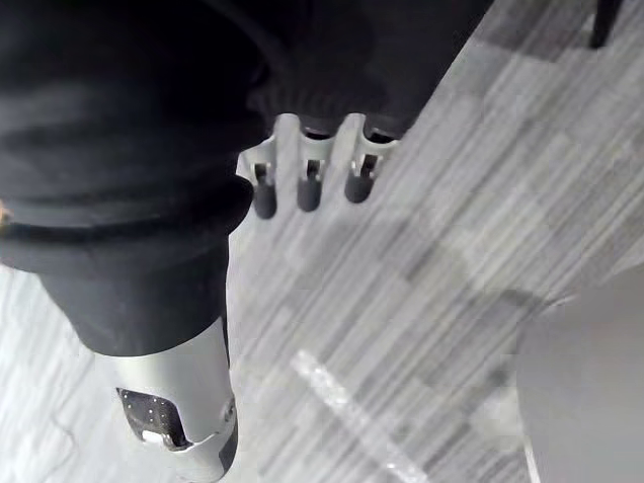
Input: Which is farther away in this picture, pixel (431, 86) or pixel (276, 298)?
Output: pixel (276, 298)
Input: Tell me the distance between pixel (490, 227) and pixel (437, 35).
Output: 22.4 inches
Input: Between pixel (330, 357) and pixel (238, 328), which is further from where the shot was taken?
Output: pixel (238, 328)
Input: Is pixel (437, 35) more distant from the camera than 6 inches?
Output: no
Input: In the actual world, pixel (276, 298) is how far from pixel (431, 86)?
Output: 29.2 inches
